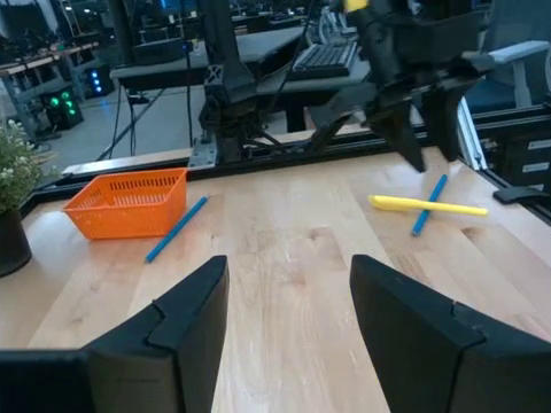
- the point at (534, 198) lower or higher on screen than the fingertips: Higher
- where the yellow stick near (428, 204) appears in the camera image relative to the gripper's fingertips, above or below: Above
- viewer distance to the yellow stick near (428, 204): 46cm
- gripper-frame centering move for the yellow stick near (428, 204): Right: 20cm / down: 10cm
